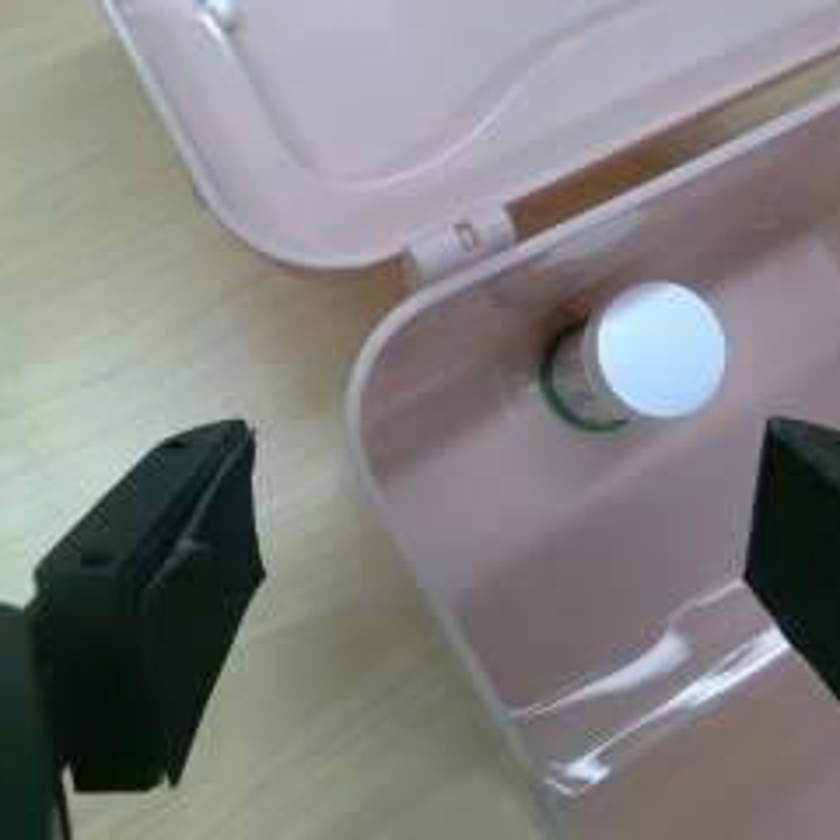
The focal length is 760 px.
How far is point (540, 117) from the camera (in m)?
0.165
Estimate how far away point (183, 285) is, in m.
0.255
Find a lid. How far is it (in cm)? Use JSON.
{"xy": [372, 117], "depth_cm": 17.3}
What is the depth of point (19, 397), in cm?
24.2
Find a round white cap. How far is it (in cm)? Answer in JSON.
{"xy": [656, 341], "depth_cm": 21.7}
